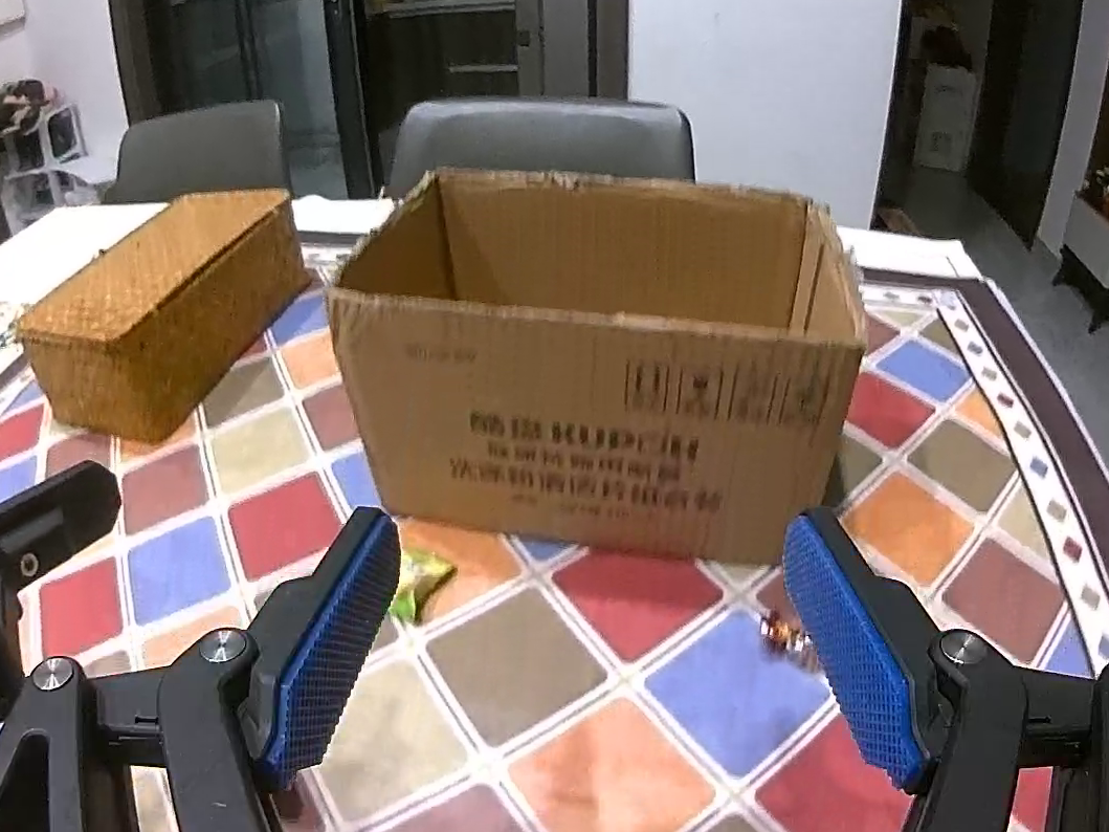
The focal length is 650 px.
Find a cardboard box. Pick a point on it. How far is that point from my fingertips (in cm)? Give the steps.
Where the fingertips would meet: pixel (597, 516), depth ~ 12.9 cm
Cardboard box: pixel (568, 356), depth ~ 25.5 cm
Forward = object depth - fingertip depth = 25.5 - 12.9 = 12.6 cm
Right of the fingertips ~ -1.1 cm
Down from the fingertips ~ -2.9 cm
Distance = sqrt(forward**2 + right**2 + down**2) = sqrt(12.6**2 + (-1.1)**2 + (-2.9)**2) = 13.0 cm
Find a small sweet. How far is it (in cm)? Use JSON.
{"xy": [427, 569], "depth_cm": 30.9}
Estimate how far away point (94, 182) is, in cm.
151.8
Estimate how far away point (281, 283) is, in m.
0.53
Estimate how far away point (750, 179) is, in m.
1.42
